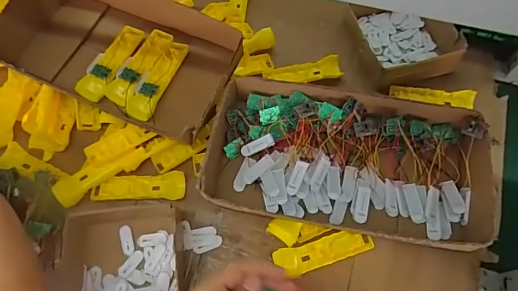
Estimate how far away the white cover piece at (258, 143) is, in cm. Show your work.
Edges: (241, 153), (273, 138)
Physical span: about 6.1 cm
Span in the image = sqrt((273 - 241)^2 + (153 - 138)^2) = 35 px
Focal length: about 370 px
Depth = focal length * physical span / span in the image = 370 * 6.1 / 35 = 64.5 cm
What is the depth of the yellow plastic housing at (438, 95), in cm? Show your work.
Edges: (389, 88), (474, 100)
Physical span: about 17.0 cm
Span in the image = sqrt((474 - 389)^2 + (100 - 88)^2) = 86 px
Depth = focal length * physical span / span in the image = 370 * 17.0 / 86 = 73.1 cm
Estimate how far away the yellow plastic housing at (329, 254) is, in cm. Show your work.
Edges: (276, 265), (371, 238)
Physical span: about 16.3 cm
Span in the image = sqrt((371 - 276)^2 + (265 - 238)^2) = 99 px
Depth = focal length * physical span / span in the image = 370 * 16.3 / 99 = 60.9 cm
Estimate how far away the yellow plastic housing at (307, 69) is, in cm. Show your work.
Edges: (263, 77), (338, 59)
Physical span: about 16.0 cm
Span in the image = sqrt((338 - 263)^2 + (77 - 59)^2) = 77 px
Depth = focal length * physical span / span in the image = 370 * 16.0 / 77 = 76.9 cm
